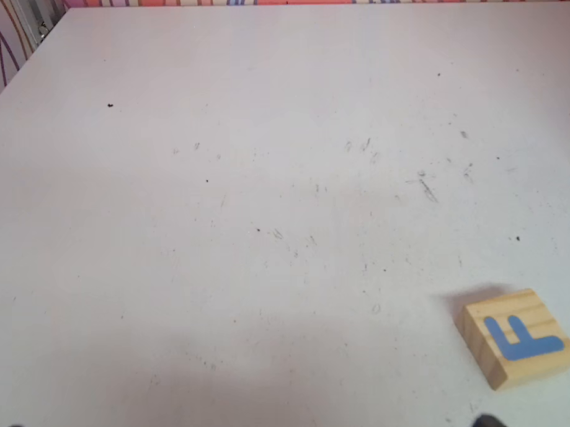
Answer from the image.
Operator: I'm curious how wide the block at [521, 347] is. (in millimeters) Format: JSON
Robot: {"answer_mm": 33}
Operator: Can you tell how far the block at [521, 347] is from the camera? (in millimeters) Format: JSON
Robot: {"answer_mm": 156}
